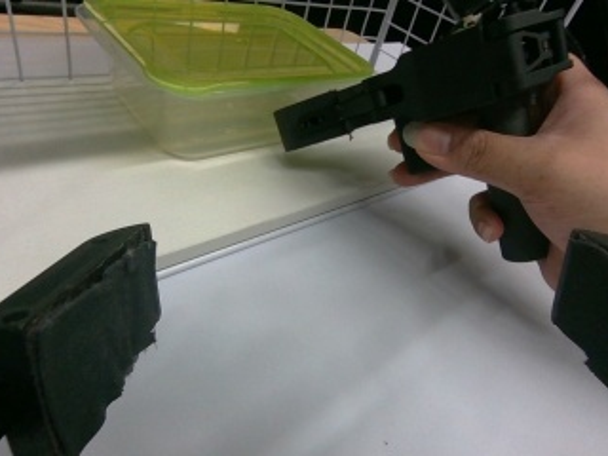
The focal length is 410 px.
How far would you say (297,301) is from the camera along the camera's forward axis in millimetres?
195

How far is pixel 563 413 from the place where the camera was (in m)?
0.186

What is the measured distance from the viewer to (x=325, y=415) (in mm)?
157

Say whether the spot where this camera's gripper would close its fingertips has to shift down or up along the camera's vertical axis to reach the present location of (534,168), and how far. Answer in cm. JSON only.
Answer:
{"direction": "up", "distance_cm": 3.2}

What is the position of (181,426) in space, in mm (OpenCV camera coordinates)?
(-42, 68, 142)

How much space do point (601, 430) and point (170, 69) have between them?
261mm

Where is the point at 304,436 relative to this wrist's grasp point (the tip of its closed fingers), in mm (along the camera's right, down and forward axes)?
(-13, 68, 37)

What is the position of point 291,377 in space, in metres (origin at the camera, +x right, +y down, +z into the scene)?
(-0.005, 0.060, 0.165)

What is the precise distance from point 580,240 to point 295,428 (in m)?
0.116

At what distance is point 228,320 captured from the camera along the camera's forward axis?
0.178 meters

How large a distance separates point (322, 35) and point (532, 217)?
191 millimetres

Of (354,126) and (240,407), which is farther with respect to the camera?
(354,126)

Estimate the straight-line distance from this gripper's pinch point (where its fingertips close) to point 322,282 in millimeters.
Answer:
97

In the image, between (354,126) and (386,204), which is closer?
(354,126)

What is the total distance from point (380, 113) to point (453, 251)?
0.372 ft

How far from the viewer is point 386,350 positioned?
18.7 centimetres

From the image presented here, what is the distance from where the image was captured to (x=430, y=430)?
6.43 inches

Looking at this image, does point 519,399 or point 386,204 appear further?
point 386,204

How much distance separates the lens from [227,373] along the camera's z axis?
0.160 meters

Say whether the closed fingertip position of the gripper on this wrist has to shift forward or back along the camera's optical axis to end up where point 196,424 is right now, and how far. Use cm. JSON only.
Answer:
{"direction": "forward", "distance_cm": 3.0}

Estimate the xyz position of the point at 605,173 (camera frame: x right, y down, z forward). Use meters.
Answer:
(0.117, -0.021, 0.156)

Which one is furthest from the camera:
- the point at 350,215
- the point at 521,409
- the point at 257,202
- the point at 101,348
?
the point at 350,215

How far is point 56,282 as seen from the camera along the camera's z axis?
0.213 ft

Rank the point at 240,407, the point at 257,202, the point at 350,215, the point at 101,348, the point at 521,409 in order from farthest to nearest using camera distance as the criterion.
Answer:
1. the point at 350,215
2. the point at 257,202
3. the point at 521,409
4. the point at 240,407
5. the point at 101,348

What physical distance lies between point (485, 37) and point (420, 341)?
0.135m

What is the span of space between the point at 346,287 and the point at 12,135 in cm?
18.3

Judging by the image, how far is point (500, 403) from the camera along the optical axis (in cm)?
18.1
